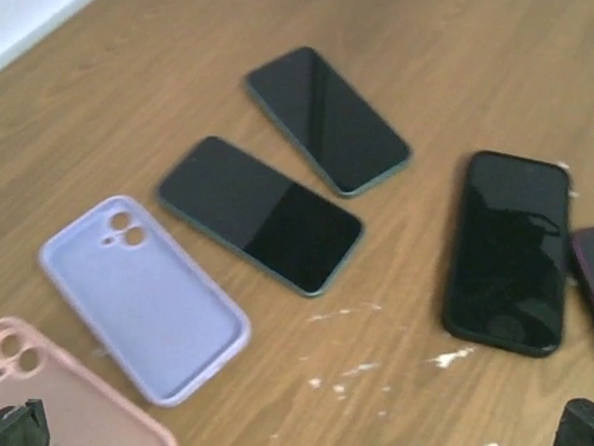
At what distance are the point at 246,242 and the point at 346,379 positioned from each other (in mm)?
114

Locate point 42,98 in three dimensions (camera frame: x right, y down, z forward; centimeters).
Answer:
(-21.6, -10.5, 45.9)

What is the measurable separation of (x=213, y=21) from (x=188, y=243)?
23.7 centimetres

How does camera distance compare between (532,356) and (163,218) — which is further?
(163,218)

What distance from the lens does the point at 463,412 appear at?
0.32m

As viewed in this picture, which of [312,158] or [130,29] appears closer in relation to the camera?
[312,158]

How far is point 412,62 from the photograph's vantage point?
1.566 feet

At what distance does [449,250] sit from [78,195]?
0.28m

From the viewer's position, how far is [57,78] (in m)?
0.47

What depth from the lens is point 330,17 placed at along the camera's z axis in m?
0.51

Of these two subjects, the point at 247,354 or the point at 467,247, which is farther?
the point at 467,247

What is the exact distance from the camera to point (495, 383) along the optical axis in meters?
0.33

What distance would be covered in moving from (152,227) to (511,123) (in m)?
0.29

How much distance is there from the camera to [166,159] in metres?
0.42

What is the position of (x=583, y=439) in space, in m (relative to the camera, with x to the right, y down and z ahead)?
(0.044, 0.033, 0.081)

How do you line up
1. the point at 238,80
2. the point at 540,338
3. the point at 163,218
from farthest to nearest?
the point at 238,80, the point at 163,218, the point at 540,338

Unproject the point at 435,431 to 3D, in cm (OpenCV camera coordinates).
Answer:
(8.2, 12.4, 31.7)

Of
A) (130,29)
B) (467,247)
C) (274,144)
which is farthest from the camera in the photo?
(130,29)

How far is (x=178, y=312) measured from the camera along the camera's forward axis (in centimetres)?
35.3

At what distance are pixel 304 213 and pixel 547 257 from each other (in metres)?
0.17

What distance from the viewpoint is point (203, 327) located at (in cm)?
34.8

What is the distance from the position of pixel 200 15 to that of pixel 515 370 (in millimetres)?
406

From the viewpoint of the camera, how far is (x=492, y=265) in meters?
0.36
